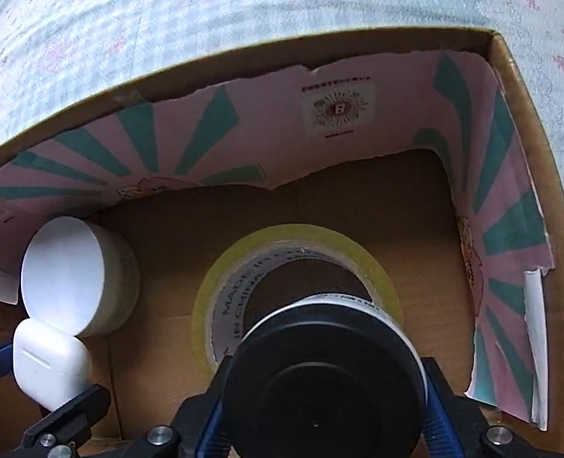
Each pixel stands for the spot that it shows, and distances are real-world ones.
Q1. The spot at column 172, row 380 is how far from the spot at column 247, row 441? Answer in a sentence.
A1. I get 13.1 cm.

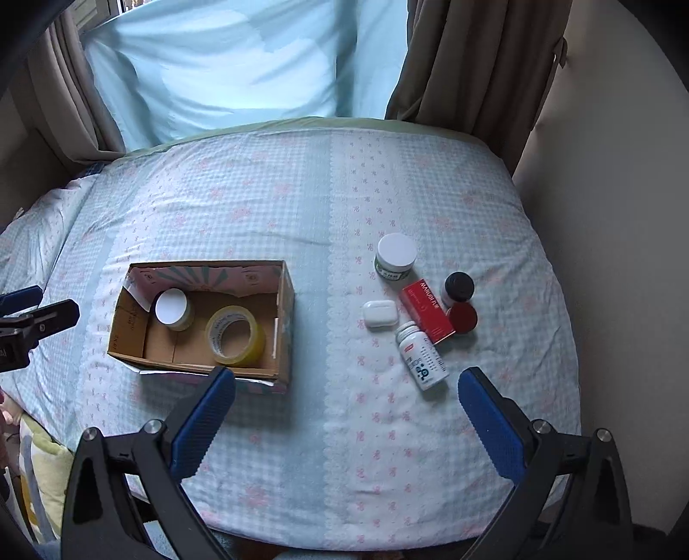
Q2. The spot at column 544, row 139 is how far from the spot at column 354, row 189? Answer in a sentence.
A2. I get 68.0 cm.

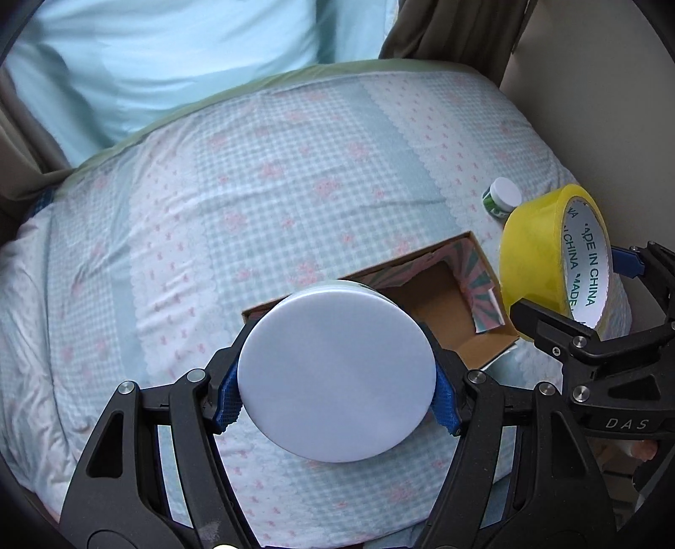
Q3. The spot at column 412, row 126 is how far from the spot at column 166, row 207? Answer in a sentence.
A3. I get 54.0 cm.

